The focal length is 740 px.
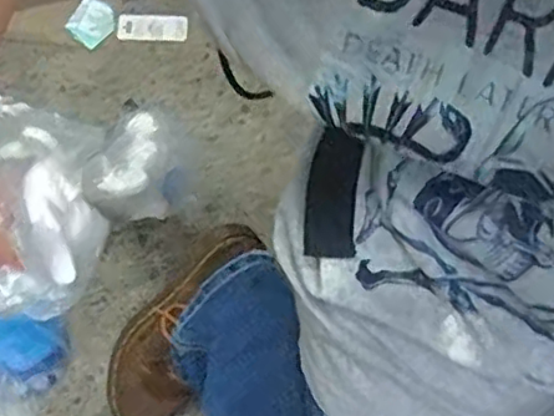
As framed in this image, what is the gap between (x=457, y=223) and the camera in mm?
431

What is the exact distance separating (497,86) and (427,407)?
0.681 ft

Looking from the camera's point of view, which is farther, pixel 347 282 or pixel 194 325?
pixel 194 325

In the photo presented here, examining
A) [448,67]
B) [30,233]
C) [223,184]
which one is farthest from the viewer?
[223,184]

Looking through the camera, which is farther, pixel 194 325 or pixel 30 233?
pixel 194 325

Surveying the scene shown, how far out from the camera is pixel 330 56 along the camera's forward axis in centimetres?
36.4

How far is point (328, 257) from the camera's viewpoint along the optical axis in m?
0.469

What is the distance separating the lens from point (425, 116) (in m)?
0.357

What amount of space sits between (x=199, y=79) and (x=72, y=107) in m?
0.169

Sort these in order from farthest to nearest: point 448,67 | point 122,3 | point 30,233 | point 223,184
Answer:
1. point 122,3
2. point 223,184
3. point 30,233
4. point 448,67

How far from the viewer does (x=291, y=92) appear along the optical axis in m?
0.386

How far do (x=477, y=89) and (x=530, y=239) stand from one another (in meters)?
0.109

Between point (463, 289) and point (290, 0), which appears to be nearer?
point (290, 0)

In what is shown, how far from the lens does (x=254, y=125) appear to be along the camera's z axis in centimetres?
94.2

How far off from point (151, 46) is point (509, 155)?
2.358 ft

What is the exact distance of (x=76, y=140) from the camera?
2.312 ft

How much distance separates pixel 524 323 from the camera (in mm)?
465

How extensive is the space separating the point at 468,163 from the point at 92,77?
2.296 feet

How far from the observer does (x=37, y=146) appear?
71.1 cm

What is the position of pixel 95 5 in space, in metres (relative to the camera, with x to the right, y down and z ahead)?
(-0.243, -0.269, 0.985)

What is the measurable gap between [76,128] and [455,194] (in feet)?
1.308

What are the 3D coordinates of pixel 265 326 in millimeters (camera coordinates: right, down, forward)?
(-10, 105, 649)

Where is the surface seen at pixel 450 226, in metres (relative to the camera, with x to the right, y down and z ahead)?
(0.097, 0.011, 0.432)
